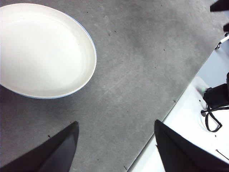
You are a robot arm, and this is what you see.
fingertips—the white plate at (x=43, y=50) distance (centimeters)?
25.1 centimeters.
